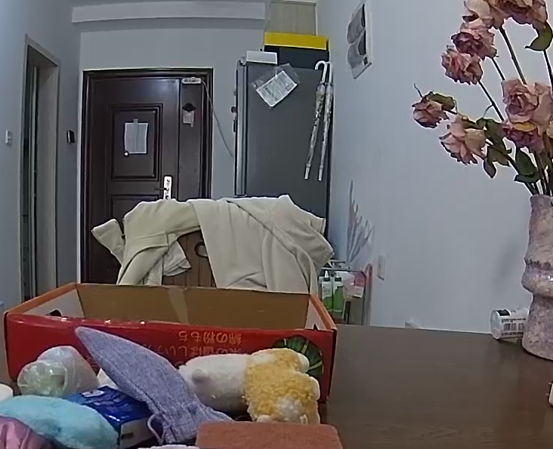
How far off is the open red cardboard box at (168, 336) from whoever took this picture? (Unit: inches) It's about 19.9 in away.
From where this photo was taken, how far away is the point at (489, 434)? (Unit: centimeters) That's 46.0 cm.
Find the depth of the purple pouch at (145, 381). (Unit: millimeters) Its depth is about 394 mm.
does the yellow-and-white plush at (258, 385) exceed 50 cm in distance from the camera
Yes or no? no
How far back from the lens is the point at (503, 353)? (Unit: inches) 30.7 in from the camera.
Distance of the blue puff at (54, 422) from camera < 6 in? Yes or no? no
